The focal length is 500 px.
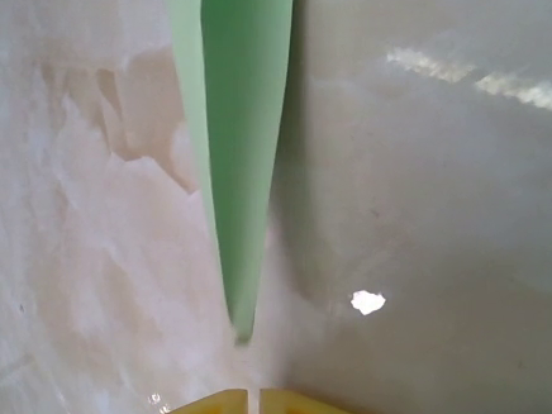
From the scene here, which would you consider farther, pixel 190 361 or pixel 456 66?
pixel 190 361

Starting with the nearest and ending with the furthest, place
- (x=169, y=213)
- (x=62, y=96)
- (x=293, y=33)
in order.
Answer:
(x=293, y=33), (x=169, y=213), (x=62, y=96)

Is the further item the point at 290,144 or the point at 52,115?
the point at 52,115

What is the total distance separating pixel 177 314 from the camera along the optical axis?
0.112m

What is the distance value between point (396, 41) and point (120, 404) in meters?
0.124

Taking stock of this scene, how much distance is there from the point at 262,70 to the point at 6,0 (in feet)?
0.412

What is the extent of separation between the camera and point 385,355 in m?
0.073

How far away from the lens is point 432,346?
0.221 ft

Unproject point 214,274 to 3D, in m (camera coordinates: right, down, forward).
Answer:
(-0.012, 0.014, 0.100)

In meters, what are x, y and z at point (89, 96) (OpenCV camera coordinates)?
(-0.048, -0.028, 0.127)

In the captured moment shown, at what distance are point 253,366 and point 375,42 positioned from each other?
61 millimetres

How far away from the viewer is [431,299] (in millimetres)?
67

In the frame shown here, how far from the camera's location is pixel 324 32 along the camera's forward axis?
0.074 metres

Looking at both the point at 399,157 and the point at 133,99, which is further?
the point at 133,99

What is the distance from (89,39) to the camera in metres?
0.124

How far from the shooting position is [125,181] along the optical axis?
0.394 feet

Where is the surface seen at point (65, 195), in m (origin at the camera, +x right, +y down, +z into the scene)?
(-0.063, -0.003, 0.147)

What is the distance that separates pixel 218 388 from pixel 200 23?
0.072 metres

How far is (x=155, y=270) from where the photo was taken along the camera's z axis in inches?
4.57

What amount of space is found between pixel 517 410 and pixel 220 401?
0.045m

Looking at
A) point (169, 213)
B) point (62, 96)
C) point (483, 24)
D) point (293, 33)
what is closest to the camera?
point (483, 24)

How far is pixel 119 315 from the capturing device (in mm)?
132
